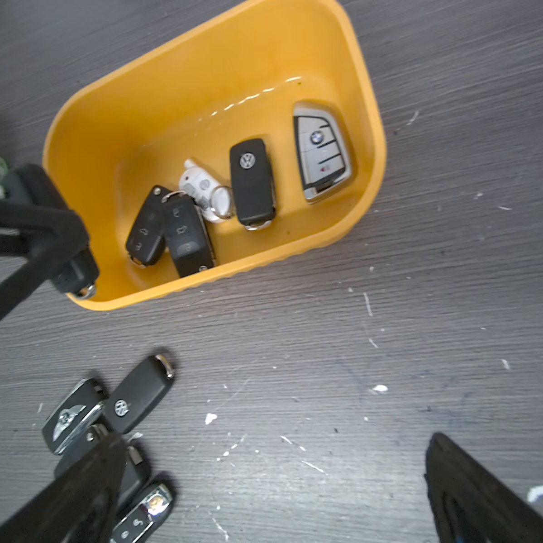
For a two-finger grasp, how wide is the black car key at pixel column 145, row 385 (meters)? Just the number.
0.034
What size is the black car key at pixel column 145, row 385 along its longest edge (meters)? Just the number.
0.070
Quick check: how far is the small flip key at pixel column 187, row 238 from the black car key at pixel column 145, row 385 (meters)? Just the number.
0.120
